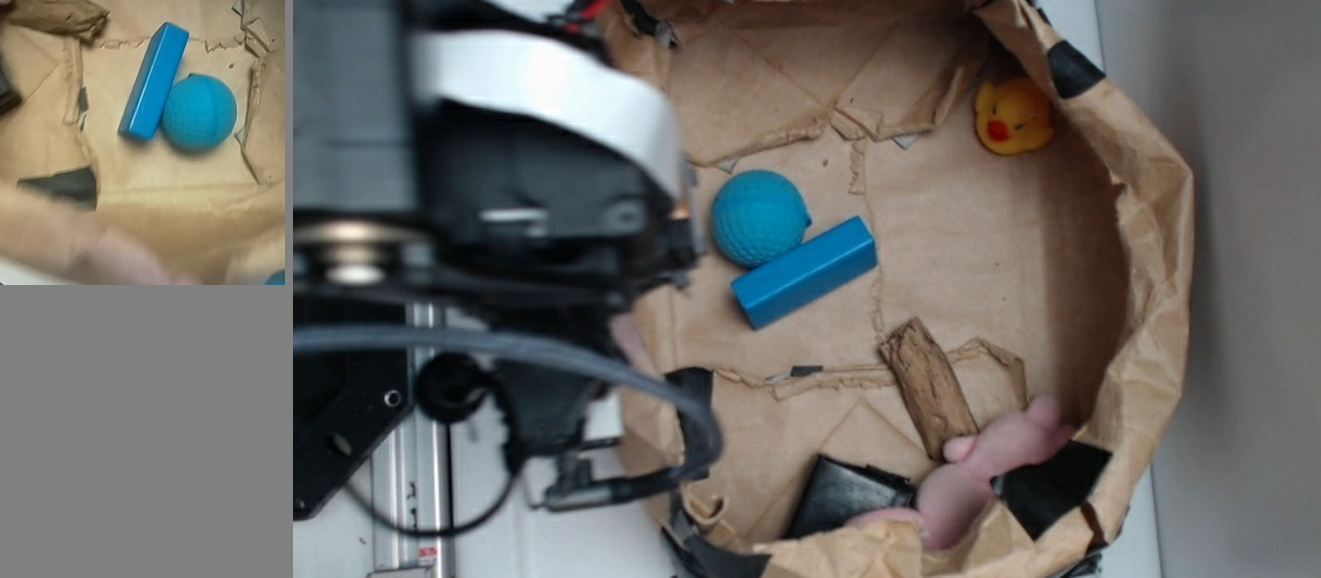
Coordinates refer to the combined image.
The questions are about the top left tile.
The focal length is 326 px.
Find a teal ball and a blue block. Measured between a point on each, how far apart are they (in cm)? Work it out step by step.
Teal ball: pixel (201, 112), depth ≈ 16.4 cm
Blue block: pixel (152, 81), depth ≈ 16.8 cm
Offset across the image ≈ 3.0 cm
Depth offset = 16.8 - 16.4 = 0.4 cm
Distance = √(offset across the image² + depth offset²) = √(3.0² + 0.4²) = 3.0 cm
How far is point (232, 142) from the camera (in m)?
0.194
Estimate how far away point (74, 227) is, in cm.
8.2
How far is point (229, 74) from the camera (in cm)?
19.4
